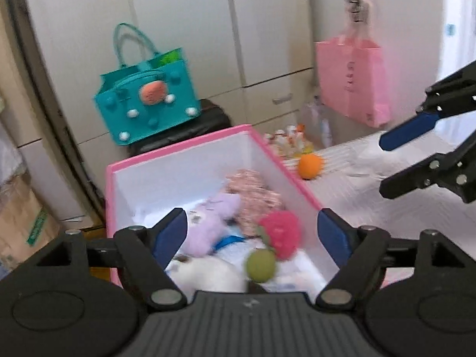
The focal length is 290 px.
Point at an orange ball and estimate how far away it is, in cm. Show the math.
Position in the image: (310, 166)
Edges: (310, 153), (310, 180)
Size in pixels = 180 - 153 = 27 px
True size ≈ 4.3 cm
Depth = focal length × true size / size in pixels = 290 × 4.3 / 27 = 46.2 cm
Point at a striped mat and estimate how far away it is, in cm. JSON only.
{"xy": [420, 217], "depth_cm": 36.4}
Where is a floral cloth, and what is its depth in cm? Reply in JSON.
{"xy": [250, 189], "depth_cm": 38.9}
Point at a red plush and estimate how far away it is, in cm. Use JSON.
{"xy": [280, 232], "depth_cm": 32.4}
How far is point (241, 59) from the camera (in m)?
1.103
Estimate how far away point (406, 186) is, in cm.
17.7
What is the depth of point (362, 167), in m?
0.471
